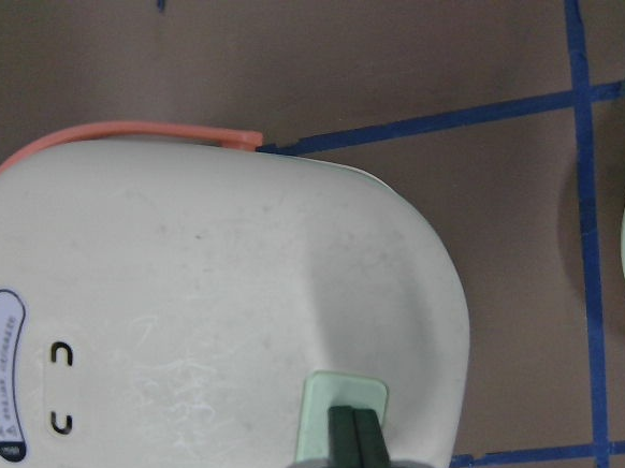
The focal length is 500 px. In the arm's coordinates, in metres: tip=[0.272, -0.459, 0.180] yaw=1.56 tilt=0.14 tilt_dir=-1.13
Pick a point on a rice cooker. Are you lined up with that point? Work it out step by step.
Rice cooker: at (185, 321)
Spot straight below the gripper: (367, 301)
Gap right in the image ≈ -0.052 m
Gap up in the image ≈ 0.039 m (as if seen from straight overhead; perspective puts the point's pixel below the landing spot)
Image right, in the arm's axes = (cos(yaw), sin(yaw)) = (cos(1.56), sin(1.56)) = (0.011, 1.000)
Image up, in the arm's axes = (-sin(yaw), cos(yaw)) = (-1.000, 0.011)
Move = gap right × image right + gap up × image up = -0.052 × (0.011, 1.000) + 0.039 × (-1.000, 0.011) = (-0.040, -0.052) m
Goal = tip + move = (0.272, -0.459) + (-0.040, -0.052) = (0.232, -0.511) m
Distance to move = √((-0.040)² + (-0.052)²) = 0.066 m
Lined up (within 0.02 m)? 0.066 ≥ 0.02, so no
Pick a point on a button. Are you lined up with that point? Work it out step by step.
Button: at (339, 388)
Spot straight below the gripper: (367, 301)
Gap right in the image ≈ -0.004 m
Gap up in the image ≈ 0.018 m (as if seen from straight overhead; perspective puts the point's pixel below the landing spot)
Image right, in the arm's axes = (cos(yaw), sin(yaw)) = (cos(1.56), sin(1.56)) = (0.011, 1.000)
Image up, in the arm's axes = (-sin(yaw), cos(yaw)) = (-1.000, 0.011)
Move = gap right × image right + gap up × image up = -0.004 × (0.011, 1.000) + 0.018 × (-1.000, 0.011) = (-0.018, -0.004) m
Goal = tip + move = (0.272, -0.459) + (-0.018, -0.004) = (0.254, -0.463) m
Distance to move = √((-0.018)² + (-0.004)²) = 0.018 m
Lined up (within 0.02 m)? 0.018 < 0.02, so yes
